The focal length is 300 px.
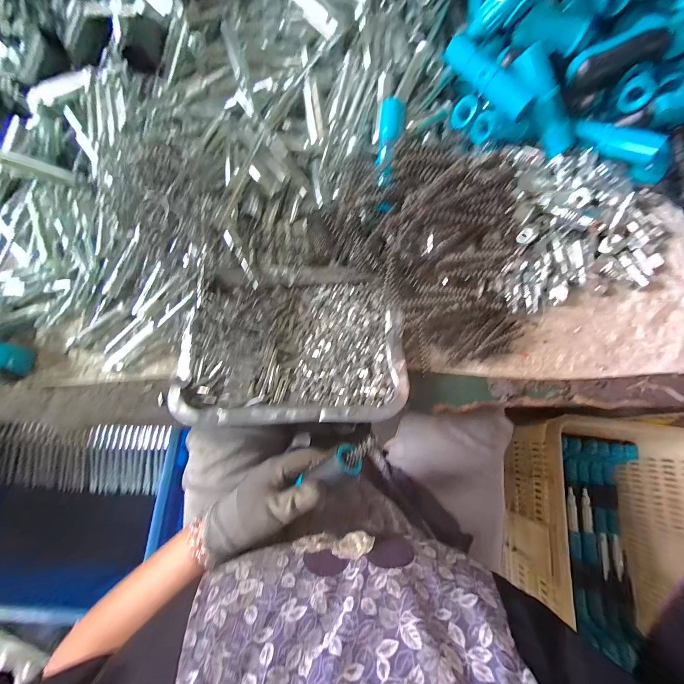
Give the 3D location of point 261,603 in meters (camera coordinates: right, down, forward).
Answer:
(-0.063, 0.202, 0.232)

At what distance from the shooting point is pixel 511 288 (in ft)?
1.236

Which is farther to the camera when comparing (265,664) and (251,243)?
(251,243)

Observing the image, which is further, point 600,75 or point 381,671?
point 600,75

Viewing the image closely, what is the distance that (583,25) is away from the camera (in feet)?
1.131

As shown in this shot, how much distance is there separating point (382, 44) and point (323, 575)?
582 mm

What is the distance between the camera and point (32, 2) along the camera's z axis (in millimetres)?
374

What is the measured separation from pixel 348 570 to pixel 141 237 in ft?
1.395

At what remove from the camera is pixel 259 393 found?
338 millimetres

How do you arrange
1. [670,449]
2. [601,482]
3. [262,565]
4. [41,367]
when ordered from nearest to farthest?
[262,565]
[41,367]
[670,449]
[601,482]

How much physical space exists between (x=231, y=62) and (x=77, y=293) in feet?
1.089

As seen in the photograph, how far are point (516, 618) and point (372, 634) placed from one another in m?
0.109

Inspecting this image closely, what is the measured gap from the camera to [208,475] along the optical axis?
1.399 feet

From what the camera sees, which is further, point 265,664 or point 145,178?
point 145,178

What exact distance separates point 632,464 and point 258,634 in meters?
1.068

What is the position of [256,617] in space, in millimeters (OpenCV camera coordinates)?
(-63, 205, 223)

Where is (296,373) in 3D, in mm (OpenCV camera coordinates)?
(-53, 38, 352)

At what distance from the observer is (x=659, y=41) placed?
355 millimetres

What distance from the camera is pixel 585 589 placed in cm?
71.2

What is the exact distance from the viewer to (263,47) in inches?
14.40

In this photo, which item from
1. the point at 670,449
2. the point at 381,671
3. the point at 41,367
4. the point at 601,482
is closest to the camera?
the point at 381,671

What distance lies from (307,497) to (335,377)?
0.412ft

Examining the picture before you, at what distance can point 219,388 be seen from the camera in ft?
1.084
